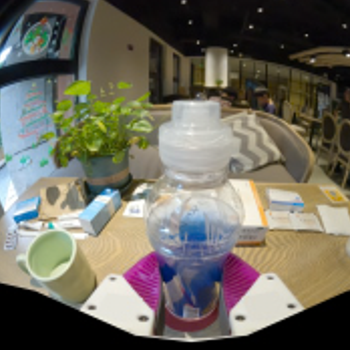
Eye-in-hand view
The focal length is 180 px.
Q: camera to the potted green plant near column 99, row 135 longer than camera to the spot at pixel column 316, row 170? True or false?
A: false
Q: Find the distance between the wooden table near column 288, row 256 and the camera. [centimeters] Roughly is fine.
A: 25 centimeters
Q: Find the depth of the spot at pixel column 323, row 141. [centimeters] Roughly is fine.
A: 216 centimeters
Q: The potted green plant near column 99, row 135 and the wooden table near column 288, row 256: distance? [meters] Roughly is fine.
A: 0.45 meters
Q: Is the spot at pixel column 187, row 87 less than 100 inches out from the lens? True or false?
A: false
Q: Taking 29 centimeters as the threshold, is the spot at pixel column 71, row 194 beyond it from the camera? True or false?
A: true
